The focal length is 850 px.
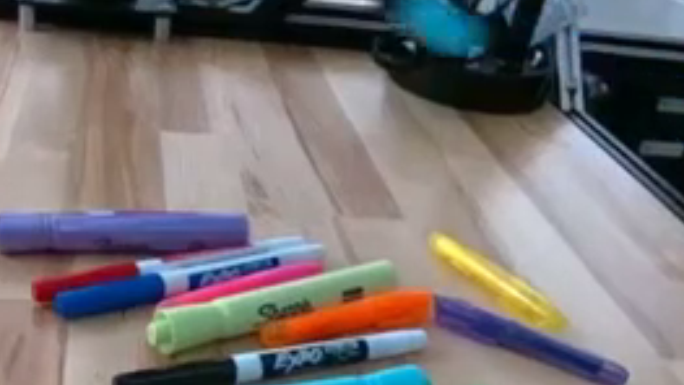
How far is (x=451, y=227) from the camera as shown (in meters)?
0.488

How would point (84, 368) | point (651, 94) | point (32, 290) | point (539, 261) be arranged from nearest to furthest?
1. point (84, 368)
2. point (32, 290)
3. point (539, 261)
4. point (651, 94)

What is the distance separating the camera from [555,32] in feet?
2.437

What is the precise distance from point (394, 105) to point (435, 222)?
0.623 ft

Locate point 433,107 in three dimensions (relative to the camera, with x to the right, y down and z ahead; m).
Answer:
(0.067, -0.062, 0.670)

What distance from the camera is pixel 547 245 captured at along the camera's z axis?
48.8cm

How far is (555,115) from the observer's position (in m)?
0.699

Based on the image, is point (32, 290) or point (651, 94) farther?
point (651, 94)

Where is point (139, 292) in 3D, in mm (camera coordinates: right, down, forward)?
(-89, 44, 359)

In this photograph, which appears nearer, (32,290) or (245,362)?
(245,362)

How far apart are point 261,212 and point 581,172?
24.5 centimetres

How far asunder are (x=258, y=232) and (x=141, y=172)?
8.8 cm

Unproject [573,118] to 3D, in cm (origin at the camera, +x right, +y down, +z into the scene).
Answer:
(18.0, -5.6, 70.5)

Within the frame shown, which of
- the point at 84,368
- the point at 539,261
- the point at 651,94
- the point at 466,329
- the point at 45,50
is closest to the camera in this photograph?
the point at 84,368

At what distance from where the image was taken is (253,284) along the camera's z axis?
378 millimetres

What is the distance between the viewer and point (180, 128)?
1.804 feet

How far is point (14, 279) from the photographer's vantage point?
1.193 ft

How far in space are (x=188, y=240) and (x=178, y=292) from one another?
0.048m

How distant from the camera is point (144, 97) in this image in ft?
1.924

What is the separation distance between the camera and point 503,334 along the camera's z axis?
0.385 meters

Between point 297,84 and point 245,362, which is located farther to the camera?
point 297,84

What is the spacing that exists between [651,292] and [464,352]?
0.137m

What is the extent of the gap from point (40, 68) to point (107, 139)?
0.429 ft
